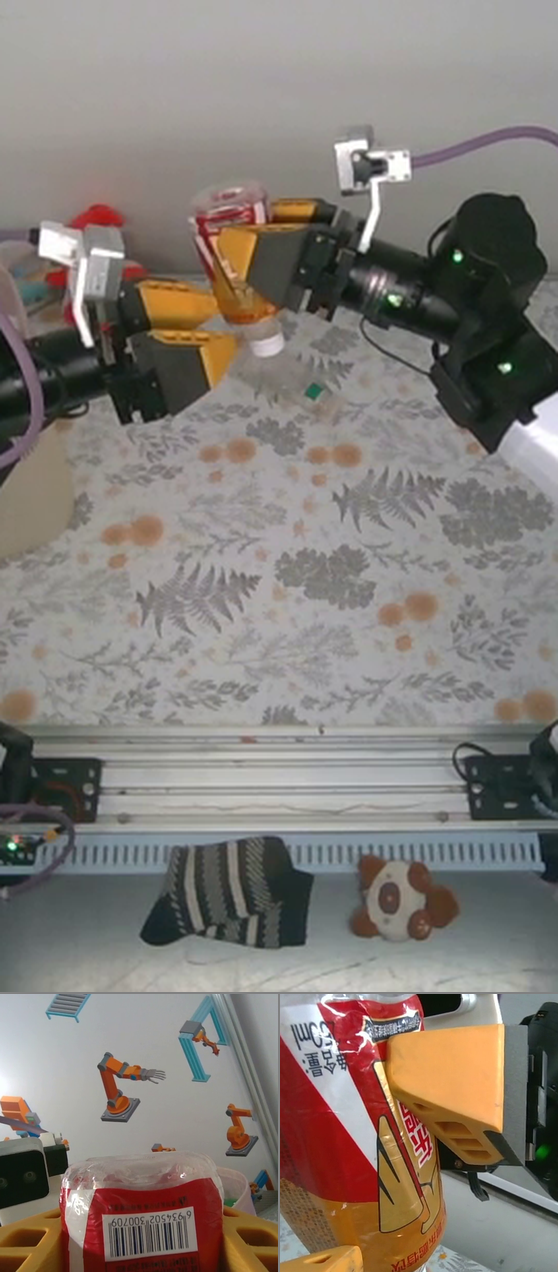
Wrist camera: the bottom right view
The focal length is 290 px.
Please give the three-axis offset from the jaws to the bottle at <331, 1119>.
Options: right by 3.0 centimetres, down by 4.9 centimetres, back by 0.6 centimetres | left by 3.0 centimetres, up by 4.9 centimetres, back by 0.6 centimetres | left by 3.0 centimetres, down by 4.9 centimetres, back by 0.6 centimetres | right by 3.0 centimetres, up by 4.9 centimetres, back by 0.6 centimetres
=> left by 3.0 centimetres, up by 4.9 centimetres, back by 0.6 centimetres
